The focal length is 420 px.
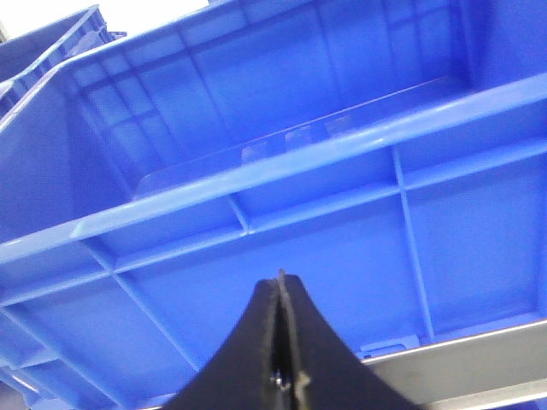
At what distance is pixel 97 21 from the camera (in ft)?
2.07

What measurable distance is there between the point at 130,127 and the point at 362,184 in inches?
14.55

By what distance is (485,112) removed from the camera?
136 millimetres

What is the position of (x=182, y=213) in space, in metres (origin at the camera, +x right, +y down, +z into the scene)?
(-0.037, 0.007, 0.164)

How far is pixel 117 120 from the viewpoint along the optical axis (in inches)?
18.10

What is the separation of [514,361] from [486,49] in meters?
0.27

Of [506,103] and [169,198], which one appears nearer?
[506,103]

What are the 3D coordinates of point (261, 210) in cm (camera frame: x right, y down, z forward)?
(-0.6, 0.6, 16.5)

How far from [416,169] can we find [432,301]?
0.290 feet

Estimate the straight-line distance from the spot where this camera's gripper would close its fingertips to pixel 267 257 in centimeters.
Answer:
6.9

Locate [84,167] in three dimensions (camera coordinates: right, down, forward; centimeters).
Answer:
(-18.8, -2.7, 41.2)

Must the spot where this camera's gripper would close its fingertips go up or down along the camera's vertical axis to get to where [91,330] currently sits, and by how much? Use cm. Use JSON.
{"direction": "down", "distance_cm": 3.7}

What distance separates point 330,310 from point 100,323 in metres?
0.12

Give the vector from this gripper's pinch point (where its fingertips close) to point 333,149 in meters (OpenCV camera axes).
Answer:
(0.019, -0.048, 0.029)

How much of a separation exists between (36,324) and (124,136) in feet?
0.98

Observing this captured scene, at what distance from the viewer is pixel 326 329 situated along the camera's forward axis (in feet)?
0.28

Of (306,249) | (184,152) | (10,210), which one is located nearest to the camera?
(306,249)

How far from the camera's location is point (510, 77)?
33.5cm

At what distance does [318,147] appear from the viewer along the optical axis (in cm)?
14.9

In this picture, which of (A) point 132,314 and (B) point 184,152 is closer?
(A) point 132,314

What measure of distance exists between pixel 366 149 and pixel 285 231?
5.3 centimetres

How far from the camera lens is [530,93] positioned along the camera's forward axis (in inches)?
5.28

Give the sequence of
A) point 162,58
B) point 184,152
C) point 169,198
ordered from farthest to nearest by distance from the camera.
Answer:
point 184,152 > point 162,58 > point 169,198

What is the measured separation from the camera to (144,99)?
1.461 ft

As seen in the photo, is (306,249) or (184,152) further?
(184,152)

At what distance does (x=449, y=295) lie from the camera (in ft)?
0.69

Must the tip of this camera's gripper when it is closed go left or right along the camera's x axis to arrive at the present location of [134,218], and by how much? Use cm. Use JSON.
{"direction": "left", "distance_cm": 5.5}
